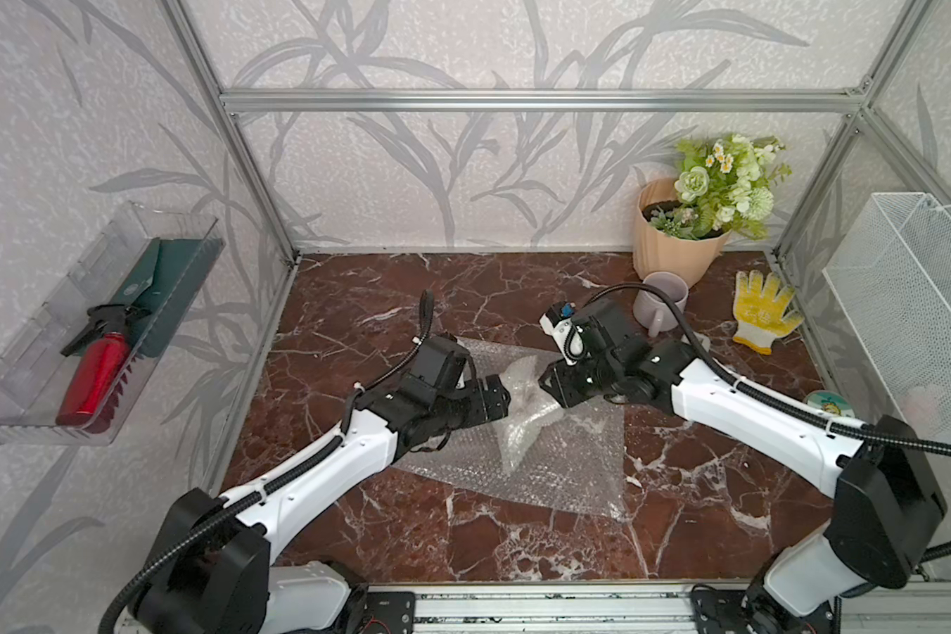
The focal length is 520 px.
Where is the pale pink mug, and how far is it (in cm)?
(651, 310), 103.4 cm
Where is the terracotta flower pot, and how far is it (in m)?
(655, 250), 1.051 m
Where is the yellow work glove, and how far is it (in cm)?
(759, 311), 111.3 cm
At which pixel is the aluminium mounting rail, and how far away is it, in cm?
(622, 621), 76.5 cm
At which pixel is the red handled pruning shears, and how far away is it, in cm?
(88, 394), 57.7 cm
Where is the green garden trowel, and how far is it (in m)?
(179, 269), 0.698 m
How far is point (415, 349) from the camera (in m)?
0.67
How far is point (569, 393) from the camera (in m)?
0.74
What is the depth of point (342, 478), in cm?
52.1
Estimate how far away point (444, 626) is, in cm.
75.2
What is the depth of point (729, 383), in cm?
55.0
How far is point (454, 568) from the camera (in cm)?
80.0
